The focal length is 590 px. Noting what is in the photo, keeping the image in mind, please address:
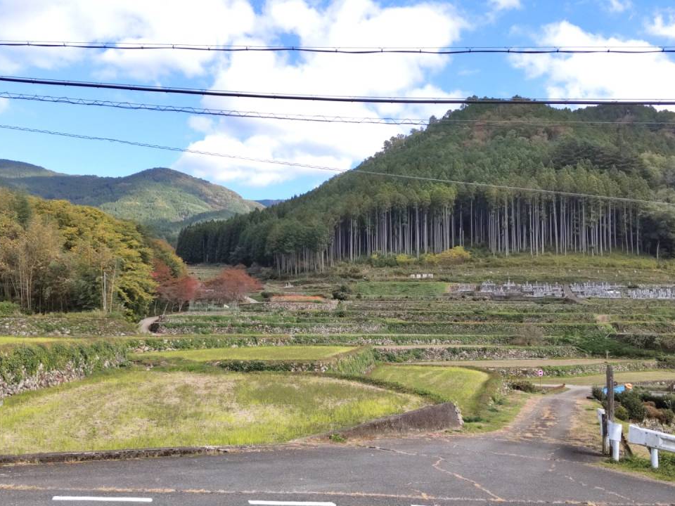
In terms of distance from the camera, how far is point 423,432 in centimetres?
1375

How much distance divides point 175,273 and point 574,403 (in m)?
50.6

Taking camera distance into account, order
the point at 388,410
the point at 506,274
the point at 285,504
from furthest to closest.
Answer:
the point at 506,274 > the point at 388,410 > the point at 285,504

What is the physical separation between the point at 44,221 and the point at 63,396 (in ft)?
109

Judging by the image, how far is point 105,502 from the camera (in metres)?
7.17

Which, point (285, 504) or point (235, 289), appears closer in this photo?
point (285, 504)

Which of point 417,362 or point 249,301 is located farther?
point 249,301

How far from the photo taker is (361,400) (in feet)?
57.9

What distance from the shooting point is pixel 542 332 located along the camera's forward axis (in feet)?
160

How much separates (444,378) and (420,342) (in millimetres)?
15548

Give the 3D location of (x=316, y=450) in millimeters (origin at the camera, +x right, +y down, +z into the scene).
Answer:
(-370, 3517, 10542)

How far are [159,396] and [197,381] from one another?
3.24 meters

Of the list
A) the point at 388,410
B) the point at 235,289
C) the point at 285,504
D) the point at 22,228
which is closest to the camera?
the point at 285,504

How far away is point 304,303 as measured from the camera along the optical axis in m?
59.5

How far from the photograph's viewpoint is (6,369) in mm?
16896

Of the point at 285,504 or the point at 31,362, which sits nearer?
the point at 285,504

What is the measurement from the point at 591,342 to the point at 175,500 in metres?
44.8

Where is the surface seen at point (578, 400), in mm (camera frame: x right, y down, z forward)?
(10367, 6378, 25728)

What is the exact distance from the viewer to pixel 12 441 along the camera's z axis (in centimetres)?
1124

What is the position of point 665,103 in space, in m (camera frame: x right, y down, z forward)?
(5.42, -2.47, 9.89)

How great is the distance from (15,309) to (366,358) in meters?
22.6

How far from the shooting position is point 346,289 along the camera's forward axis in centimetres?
7027

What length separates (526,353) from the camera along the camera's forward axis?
43.5 m
